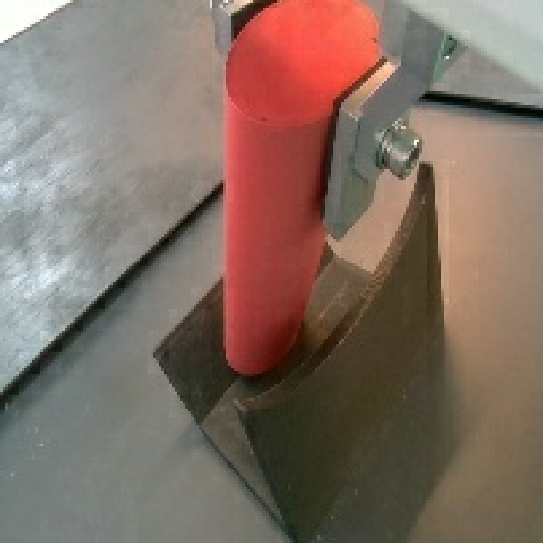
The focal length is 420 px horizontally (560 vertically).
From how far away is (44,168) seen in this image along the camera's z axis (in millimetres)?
349

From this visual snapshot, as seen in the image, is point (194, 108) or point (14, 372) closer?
point (14, 372)

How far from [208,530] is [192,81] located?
311 millimetres

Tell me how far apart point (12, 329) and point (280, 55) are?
28.4cm

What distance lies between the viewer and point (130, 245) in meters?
0.353

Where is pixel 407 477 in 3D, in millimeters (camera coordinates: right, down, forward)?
(61, 69, 190)

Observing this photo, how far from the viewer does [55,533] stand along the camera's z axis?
9.06 inches

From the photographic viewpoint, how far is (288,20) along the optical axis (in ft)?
0.450

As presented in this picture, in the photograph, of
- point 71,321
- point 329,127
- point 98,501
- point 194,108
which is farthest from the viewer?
point 194,108

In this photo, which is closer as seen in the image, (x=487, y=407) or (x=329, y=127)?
(x=329, y=127)

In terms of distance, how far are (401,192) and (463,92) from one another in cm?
10.2

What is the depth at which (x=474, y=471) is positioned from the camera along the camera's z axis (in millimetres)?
183

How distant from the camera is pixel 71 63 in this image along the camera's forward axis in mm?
377

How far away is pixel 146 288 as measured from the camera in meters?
0.341

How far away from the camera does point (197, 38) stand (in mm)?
419

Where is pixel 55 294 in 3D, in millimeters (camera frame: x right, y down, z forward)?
(-170, 13, 329)

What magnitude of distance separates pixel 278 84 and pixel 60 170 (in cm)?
28.9

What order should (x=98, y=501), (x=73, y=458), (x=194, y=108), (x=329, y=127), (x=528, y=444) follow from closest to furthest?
(x=329, y=127)
(x=528, y=444)
(x=98, y=501)
(x=73, y=458)
(x=194, y=108)

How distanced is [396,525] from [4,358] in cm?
28.3

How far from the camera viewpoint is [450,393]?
0.679 feet

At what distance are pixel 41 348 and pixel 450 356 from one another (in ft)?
0.930

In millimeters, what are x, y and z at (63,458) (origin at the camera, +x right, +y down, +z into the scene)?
(-128, 86, 260)

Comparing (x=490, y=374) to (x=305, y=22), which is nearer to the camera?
(x=305, y=22)
